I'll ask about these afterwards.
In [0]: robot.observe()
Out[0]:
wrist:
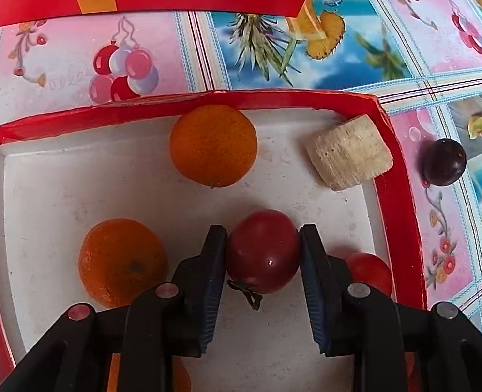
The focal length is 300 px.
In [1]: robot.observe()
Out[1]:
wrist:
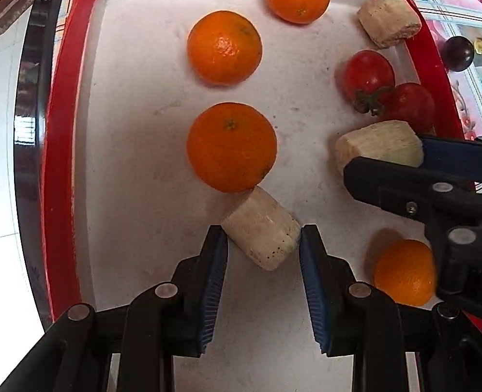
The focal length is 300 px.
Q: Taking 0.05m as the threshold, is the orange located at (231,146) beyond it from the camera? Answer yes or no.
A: yes
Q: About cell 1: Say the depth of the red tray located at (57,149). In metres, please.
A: 0.104
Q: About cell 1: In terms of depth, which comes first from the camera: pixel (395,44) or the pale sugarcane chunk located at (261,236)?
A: pale sugarcane chunk located at (261,236)
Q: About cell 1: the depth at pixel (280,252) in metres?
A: 0.112
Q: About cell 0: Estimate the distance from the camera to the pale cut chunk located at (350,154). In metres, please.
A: 0.116
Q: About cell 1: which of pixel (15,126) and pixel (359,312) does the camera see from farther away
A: pixel (15,126)
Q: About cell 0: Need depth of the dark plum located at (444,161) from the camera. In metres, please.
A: 0.139
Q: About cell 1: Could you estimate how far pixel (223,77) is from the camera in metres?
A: 0.122
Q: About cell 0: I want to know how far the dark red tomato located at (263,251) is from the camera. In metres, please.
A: 0.106
